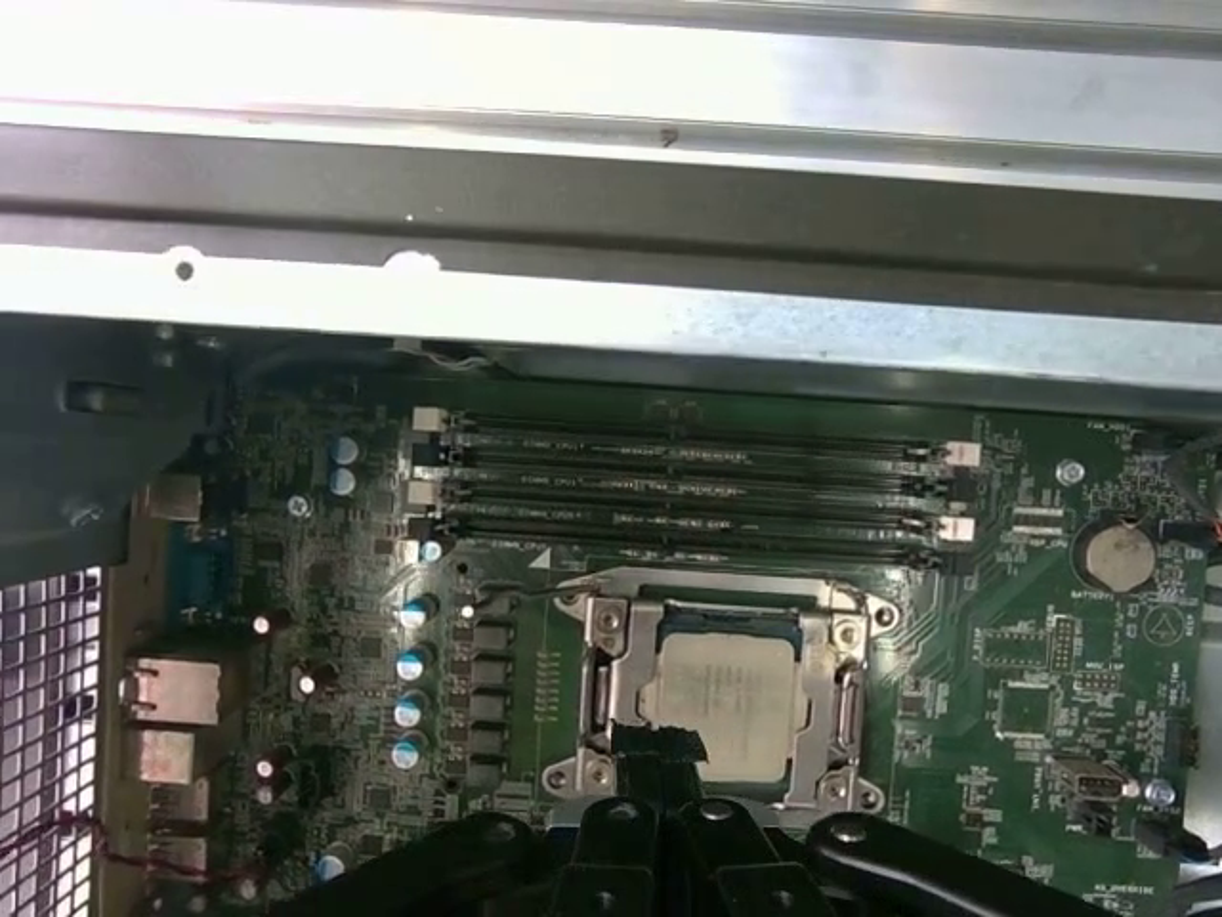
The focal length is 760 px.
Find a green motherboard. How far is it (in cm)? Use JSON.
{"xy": [422, 526], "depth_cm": 21.1}
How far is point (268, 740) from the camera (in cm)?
23.1
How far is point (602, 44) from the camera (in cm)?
25.0
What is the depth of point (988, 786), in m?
0.230
